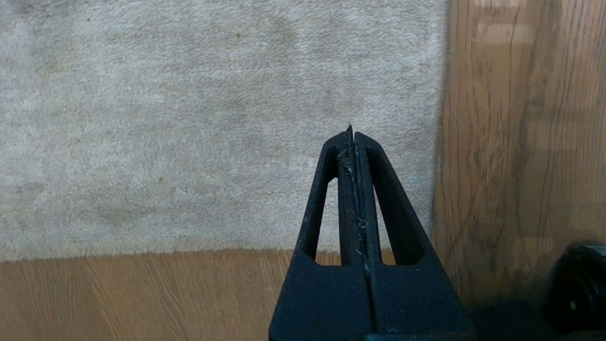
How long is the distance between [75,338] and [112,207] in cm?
28.7

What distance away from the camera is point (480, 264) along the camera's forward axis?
52.9 cm

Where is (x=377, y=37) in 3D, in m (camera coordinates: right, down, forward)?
(0.080, -0.142, 0.409)

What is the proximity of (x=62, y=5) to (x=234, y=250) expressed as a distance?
1.165 feet

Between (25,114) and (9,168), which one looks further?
(9,168)

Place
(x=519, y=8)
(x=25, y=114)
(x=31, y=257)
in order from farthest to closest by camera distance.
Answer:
(x=31, y=257) > (x=25, y=114) > (x=519, y=8)

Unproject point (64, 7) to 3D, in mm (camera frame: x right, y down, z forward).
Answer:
(-257, -176, 423)

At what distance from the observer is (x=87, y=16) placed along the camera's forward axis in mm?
425

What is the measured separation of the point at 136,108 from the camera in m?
0.46

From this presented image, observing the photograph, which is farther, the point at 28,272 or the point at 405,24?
the point at 28,272

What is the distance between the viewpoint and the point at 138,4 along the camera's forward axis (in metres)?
0.41

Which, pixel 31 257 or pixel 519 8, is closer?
pixel 519 8

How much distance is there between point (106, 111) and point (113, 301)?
0.31m

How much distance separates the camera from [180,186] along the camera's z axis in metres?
0.50

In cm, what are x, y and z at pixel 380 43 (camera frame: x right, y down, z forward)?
(8.3, -13.6, 41.1)

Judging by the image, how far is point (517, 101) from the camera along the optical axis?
17.14 inches

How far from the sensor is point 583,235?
0.50m

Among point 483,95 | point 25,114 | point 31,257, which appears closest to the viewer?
point 483,95

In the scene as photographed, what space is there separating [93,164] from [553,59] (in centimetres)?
56.2

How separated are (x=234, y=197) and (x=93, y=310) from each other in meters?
0.33

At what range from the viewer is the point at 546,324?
0.51 metres

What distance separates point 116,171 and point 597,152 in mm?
597

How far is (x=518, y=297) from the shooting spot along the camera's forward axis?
0.55 m
